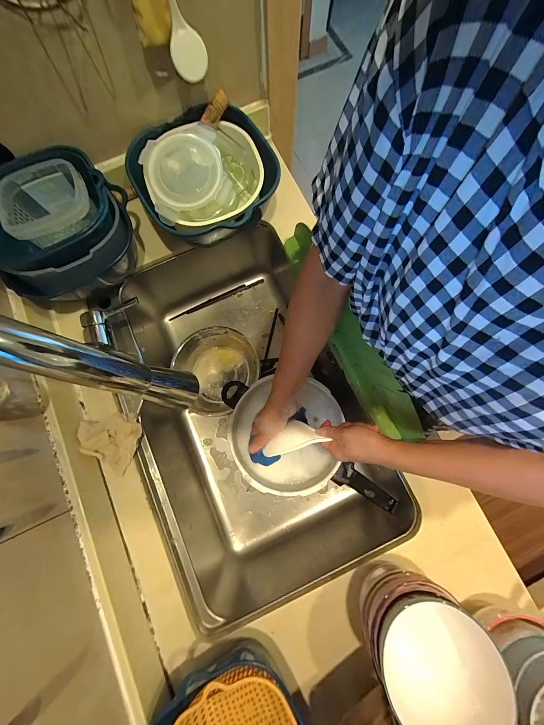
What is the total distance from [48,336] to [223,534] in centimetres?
61.7

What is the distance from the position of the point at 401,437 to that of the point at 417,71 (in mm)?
453

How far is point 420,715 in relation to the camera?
0.904ft

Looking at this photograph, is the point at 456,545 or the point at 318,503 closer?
the point at 456,545

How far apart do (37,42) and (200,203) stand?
0.26 m

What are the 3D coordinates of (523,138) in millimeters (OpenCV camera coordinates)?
(134, -119, 135)

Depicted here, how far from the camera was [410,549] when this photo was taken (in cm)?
42.0

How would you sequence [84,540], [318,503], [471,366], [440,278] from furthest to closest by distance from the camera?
1. [318,503]
2. [84,540]
3. [471,366]
4. [440,278]

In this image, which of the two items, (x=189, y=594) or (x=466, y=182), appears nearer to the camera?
(x=466, y=182)

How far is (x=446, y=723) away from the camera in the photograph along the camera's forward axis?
0.27 metres

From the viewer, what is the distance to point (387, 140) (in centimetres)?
17.7

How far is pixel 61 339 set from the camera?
167 millimetres

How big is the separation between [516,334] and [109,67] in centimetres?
63.5

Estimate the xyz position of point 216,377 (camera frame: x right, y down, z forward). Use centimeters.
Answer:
(-14.5, 4.0, 66.9)

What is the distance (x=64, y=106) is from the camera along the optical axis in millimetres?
440

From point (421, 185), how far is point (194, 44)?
504mm

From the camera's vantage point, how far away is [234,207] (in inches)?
20.84

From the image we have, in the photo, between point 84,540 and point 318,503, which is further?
point 318,503

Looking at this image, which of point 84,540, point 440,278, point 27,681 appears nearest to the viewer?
point 440,278

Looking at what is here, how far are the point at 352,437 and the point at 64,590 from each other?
44.0 centimetres

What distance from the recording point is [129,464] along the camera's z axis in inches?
17.85

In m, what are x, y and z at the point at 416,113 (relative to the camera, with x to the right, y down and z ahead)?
(0.089, -0.153, 0.156)

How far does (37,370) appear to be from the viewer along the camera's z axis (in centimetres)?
15.6
